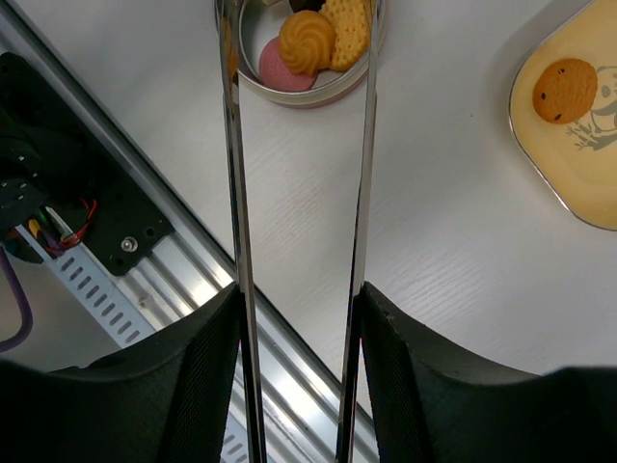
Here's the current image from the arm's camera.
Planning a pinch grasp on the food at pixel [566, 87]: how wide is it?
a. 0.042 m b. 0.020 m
a
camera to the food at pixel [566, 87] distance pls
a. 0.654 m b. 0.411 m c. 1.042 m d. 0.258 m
d
